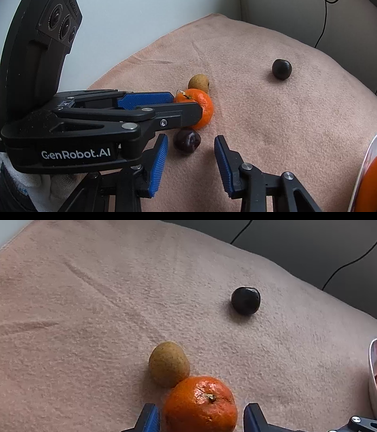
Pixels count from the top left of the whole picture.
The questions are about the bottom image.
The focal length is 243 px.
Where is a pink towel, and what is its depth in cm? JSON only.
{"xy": [49, 322], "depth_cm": 13.8}
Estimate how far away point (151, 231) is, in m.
0.248
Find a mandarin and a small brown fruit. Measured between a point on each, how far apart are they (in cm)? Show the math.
Mandarin: pixel (201, 411), depth: about 11.5 cm
Small brown fruit: pixel (168, 363), depth: about 13.7 cm
Offset across the image: about 2.9 cm
Depth offset = 13.7 - 11.5 = 2.2 cm
Total distance = sqrt(offset across the image^2 + depth offset^2) = sqrt(2.9^2 + 2.2^2) = 3.6 cm
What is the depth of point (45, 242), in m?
0.175
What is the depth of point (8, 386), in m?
0.104
